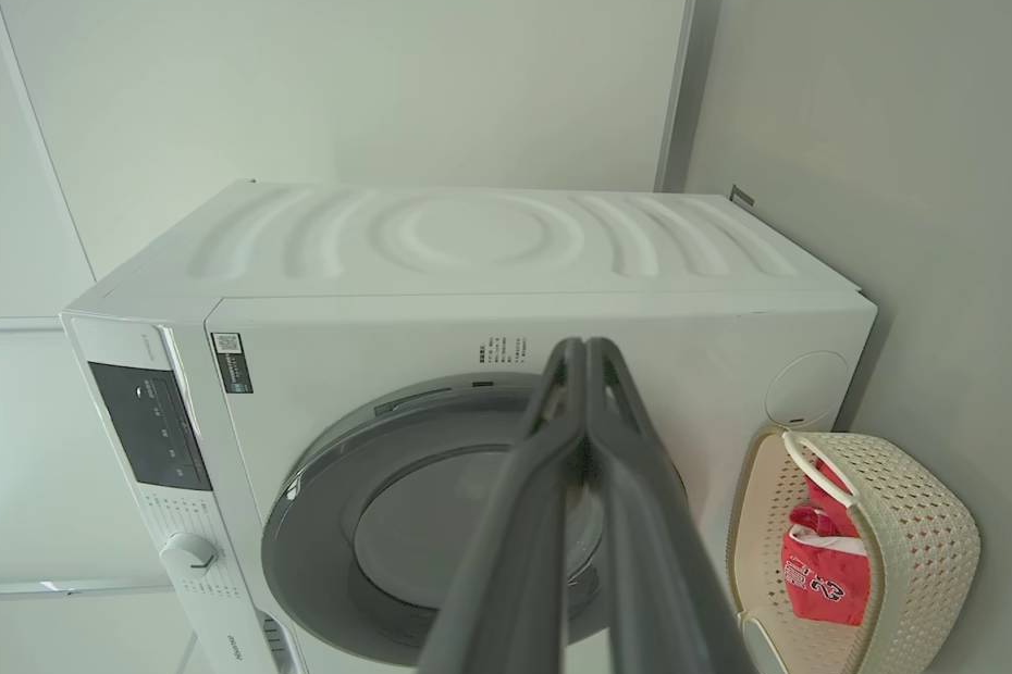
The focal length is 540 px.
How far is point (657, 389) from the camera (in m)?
0.526
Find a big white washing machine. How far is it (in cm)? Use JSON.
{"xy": [312, 342], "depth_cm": 45.1}
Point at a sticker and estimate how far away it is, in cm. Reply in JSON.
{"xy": [231, 359], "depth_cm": 44.5}
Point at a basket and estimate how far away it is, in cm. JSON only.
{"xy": [821, 658], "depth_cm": 57.5}
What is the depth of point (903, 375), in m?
0.541
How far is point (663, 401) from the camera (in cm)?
53.4
